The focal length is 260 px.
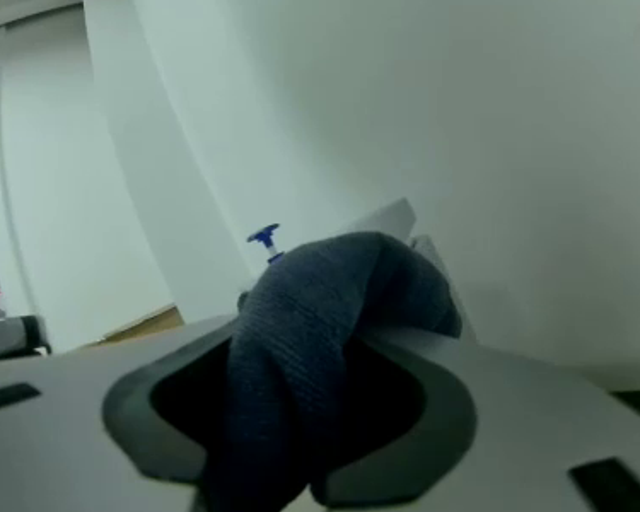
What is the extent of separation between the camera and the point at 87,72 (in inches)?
26.27

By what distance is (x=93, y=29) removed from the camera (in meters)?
0.458

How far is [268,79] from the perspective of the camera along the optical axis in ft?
0.802

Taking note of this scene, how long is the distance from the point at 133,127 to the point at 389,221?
756 millimetres

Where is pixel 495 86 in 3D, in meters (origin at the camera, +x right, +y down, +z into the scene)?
(0.102, -0.087, 0.110)

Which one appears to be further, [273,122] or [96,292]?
[96,292]

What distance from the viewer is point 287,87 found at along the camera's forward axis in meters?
0.231

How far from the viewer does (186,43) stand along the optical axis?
35.4cm

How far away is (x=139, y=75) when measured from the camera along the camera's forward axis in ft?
1.783

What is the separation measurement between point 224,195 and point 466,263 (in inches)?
20.50

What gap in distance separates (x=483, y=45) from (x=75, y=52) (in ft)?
5.116

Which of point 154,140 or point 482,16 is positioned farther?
point 154,140

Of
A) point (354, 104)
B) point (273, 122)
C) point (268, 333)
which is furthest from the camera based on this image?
point (273, 122)

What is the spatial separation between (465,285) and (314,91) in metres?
0.215

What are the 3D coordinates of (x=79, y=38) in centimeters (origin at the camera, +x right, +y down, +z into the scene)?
(-117.1, -99.1, 62.6)

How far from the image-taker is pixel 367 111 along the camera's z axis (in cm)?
18.1

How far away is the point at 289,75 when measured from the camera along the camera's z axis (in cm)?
21.9
